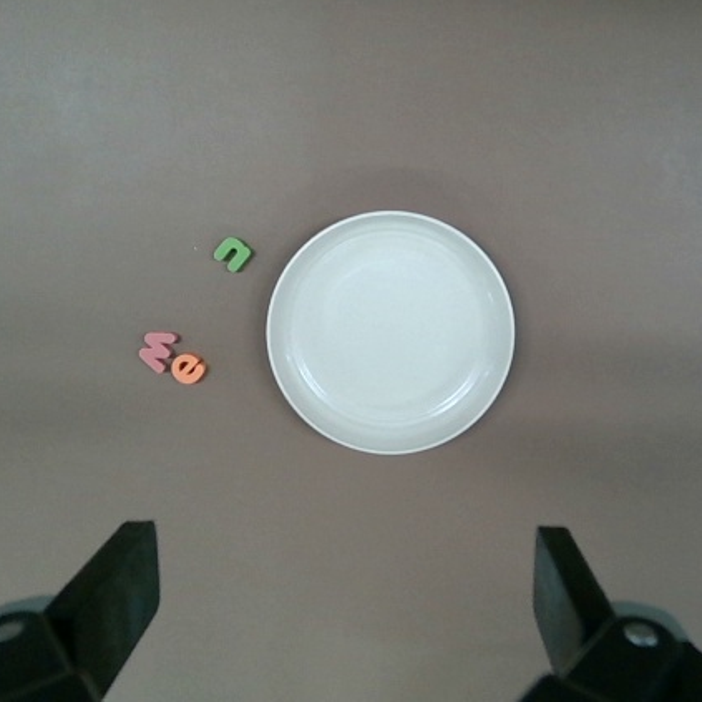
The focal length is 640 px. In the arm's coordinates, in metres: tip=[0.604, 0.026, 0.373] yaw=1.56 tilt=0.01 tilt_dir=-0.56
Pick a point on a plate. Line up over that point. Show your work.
Plate: at (392, 324)
Going straight down, the gripper lands at: (379, 323)
Gap right in the picture ≈ 0.011 m
Gap up in the picture ≈ -0.002 m
Picture right, in the arm's axes = (cos(yaw), sin(yaw)) = (cos(1.56), sin(1.56)) = (0.011, 1.000)
Picture up, in the arm's axes = (-sin(yaw), cos(yaw)) = (-1.000, 0.011)
Move = gap right × picture right + gap up × picture up = 0.011 × (0.011, 1.000) + (-0.002) × (-1.000, 0.011) = (0.002, 0.011) m
Goal = tip + move = (0.604, 0.026) + (0.002, 0.011) = (0.606, 0.037) m
Length of the move = √(0.002² + 0.011²) = 0.011 m
Lined up before the move (within 0.02 m)? 0.011 < 0.02, so yes
